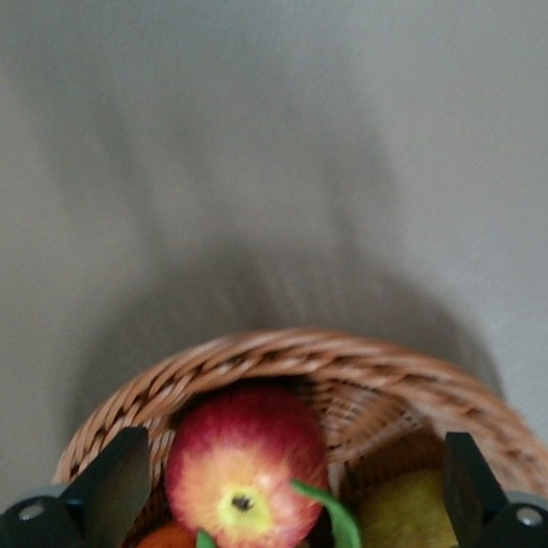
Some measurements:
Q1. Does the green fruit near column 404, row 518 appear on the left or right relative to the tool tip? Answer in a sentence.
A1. In this image, the green fruit near column 404, row 518 sits on the gripper's right.

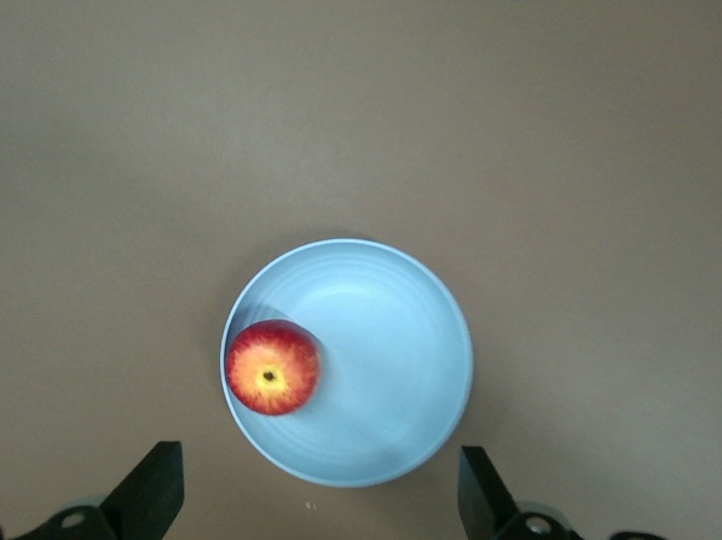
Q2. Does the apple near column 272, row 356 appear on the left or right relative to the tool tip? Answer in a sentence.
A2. In this image, the apple near column 272, row 356 sits on the gripper's left.

